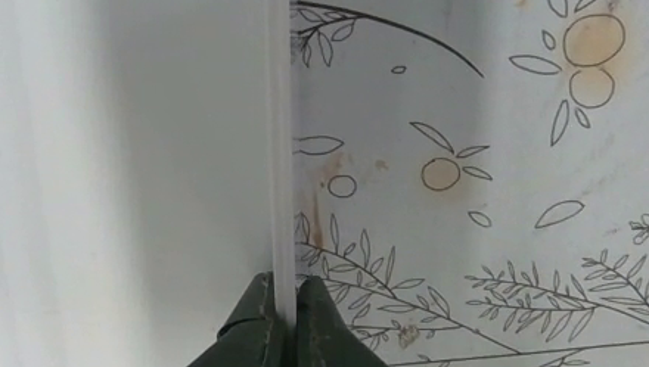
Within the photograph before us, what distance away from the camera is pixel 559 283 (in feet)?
0.507

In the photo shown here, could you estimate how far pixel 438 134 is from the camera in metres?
0.144

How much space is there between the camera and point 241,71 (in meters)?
0.140

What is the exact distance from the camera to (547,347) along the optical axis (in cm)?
15.9

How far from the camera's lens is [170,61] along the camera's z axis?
13.9cm

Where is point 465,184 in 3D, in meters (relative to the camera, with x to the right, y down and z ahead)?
(0.032, 0.000, 0.147)

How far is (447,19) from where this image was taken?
137mm

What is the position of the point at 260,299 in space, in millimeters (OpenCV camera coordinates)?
(-12, 22, 122)

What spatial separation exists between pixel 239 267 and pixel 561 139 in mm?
80

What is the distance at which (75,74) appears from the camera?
0.140m

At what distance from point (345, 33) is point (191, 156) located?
0.145 feet

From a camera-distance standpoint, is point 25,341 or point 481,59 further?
point 25,341

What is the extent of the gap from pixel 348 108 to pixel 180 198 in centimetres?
4.4

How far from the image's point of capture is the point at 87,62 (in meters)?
0.139

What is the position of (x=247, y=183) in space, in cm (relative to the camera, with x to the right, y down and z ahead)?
(-1.8, 0.0, 14.8)

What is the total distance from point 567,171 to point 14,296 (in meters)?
0.137

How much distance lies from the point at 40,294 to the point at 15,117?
0.045m

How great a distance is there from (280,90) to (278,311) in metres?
0.051

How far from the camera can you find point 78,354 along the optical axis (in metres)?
0.160
